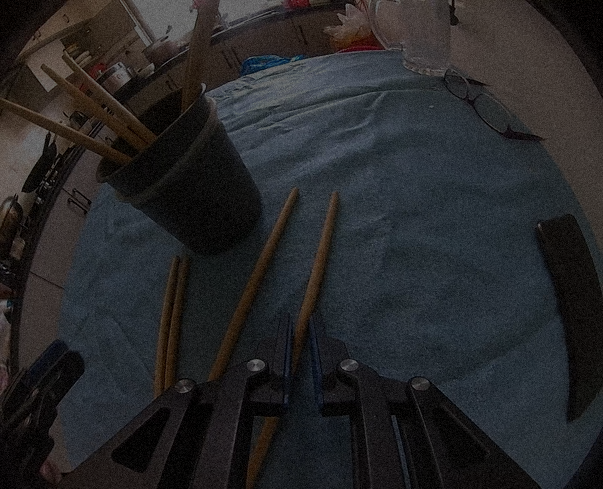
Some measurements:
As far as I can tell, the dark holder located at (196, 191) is 112 mm from the camera.
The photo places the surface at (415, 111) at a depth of 179 mm.
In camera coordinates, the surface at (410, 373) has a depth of 102 mm.
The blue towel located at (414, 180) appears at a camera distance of 148 mm.
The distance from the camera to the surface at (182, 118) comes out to 80 mm.
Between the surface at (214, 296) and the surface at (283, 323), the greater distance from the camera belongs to the surface at (214, 296).
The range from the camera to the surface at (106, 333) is 167 mm.
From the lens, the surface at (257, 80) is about 300 mm away.
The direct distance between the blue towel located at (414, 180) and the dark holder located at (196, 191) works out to 147 mm.
